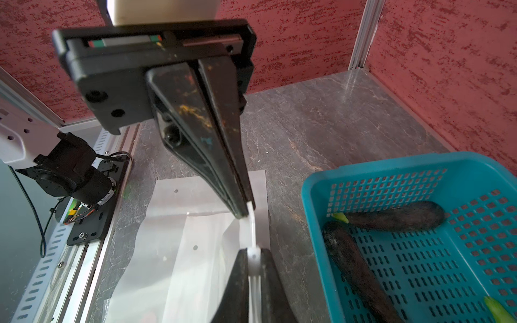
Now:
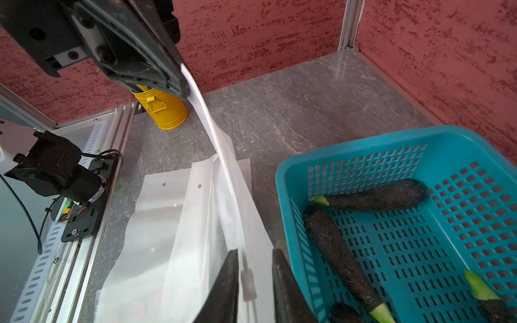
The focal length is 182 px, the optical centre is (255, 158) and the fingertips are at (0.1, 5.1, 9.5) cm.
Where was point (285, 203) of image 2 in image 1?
[313, 220]
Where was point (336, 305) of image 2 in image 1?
out of view
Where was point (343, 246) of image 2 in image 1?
[365, 266]
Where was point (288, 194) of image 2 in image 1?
[315, 210]
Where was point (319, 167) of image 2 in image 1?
[342, 185]
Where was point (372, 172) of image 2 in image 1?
[392, 192]
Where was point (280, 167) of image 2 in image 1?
[304, 182]
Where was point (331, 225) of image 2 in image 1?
[352, 243]
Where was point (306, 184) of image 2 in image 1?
[327, 200]
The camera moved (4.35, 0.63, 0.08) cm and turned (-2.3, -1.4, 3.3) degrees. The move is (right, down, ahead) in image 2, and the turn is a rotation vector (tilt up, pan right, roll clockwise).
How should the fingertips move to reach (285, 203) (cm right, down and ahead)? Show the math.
In image 1: (313, 220)
Lens distortion: small
Without the rotation = (313, 220) rotated by (2.3, 1.4, -3.3) degrees = (320, 209)
Disparity in x = 320 - 285 = 35 px
Pixels from centre = 320 - 255 = 65 px
Depth = (focal length * move right - pixels from centre * move ahead) / disparity = (182 * 4.35 - 65 * 0.08) / 35 = (791.7 - 5.2) / 35 = 786.5 / 35 = 22.5 cm
Right of the camera ~ 3.7 cm
Down from the camera ~ 5.3 cm
From the fingertips = (right, down, depth) - fingertips = (3.7, 5.3, 22.5) - (0.1, 5.1, 9.5) = (3.6, 0.2, 13.0) cm
If I closed now, would that point be between the fingertips? no
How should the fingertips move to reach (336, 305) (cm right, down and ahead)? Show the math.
In image 1: out of view, so can't triangulate
Depth ~ 22.5 cm
Right of the camera ~ 10.2 cm
Down from the camera ~ 17.1 cm
From the fingertips = (right, down, depth) - fingertips = (10.2, 17.1, 22.5) - (0.1, 5.1, 9.5) = (10.1, 12.0, 13.0) cm
If I closed now, would that point be between the fingertips? no
